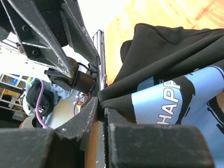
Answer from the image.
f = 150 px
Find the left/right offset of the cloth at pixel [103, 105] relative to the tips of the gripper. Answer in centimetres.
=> right 0.2 cm
